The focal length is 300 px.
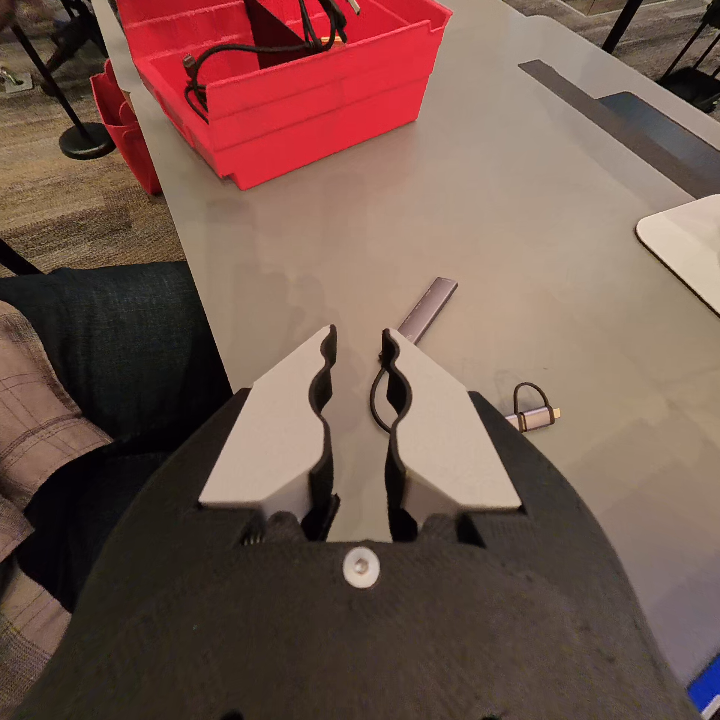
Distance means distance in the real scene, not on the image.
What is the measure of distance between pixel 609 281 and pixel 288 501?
14.99 inches

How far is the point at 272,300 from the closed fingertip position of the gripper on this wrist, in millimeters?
159

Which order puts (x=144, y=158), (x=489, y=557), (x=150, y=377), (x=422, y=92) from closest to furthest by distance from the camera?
(x=489, y=557), (x=150, y=377), (x=422, y=92), (x=144, y=158)

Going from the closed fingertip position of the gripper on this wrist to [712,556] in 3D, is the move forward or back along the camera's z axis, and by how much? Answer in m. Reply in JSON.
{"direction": "forward", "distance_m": 0.056}

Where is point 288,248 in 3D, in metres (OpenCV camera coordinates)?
(-0.073, -0.115, 0.310)

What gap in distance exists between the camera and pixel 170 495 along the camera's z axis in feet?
0.210

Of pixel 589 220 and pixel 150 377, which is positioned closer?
pixel 150 377

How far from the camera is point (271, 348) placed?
0.857 feet

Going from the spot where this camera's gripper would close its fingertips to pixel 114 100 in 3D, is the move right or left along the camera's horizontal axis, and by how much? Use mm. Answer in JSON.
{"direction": "left", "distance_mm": 998}

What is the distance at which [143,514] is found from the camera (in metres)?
0.060

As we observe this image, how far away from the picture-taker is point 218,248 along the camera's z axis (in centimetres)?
30.6

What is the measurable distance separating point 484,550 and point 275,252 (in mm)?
310

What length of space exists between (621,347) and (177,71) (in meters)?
0.586

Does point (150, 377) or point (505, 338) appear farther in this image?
point (150, 377)

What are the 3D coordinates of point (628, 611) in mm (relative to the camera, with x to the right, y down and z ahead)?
(43, 40, 49)

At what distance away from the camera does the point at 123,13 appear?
1.065ft

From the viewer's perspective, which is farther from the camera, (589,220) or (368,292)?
(589,220)

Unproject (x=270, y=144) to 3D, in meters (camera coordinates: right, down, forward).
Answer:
(-0.094, -0.227, 0.318)

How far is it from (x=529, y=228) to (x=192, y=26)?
17.98 inches

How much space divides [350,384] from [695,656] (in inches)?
10.86

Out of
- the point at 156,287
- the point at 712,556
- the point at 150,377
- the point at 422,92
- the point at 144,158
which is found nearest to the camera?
the point at 712,556

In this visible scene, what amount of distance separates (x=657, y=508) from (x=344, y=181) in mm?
419

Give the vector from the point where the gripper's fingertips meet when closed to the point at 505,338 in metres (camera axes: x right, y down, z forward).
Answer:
(0.133, -0.005, 0.124)

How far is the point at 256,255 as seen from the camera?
30.4 centimetres

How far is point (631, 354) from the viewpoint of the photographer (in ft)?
0.898

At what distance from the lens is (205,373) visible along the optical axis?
1.061 feet

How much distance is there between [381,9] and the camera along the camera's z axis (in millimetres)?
370
